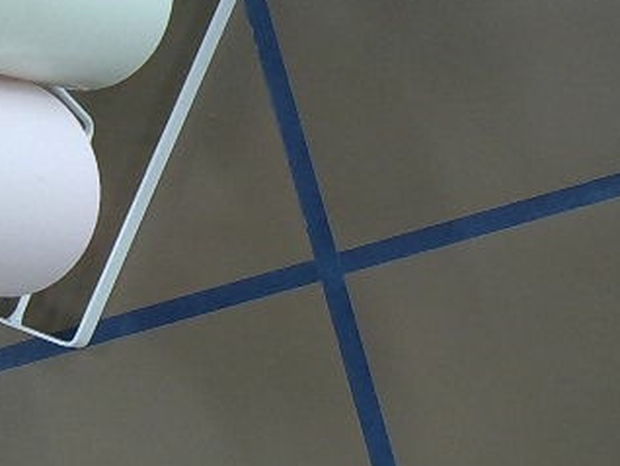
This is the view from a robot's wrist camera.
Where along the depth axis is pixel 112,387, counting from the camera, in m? About 0.399 m
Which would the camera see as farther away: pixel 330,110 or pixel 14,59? Pixel 330,110
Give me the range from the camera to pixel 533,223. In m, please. About 0.390 m
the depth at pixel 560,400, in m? About 0.374 m
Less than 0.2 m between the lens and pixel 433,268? No
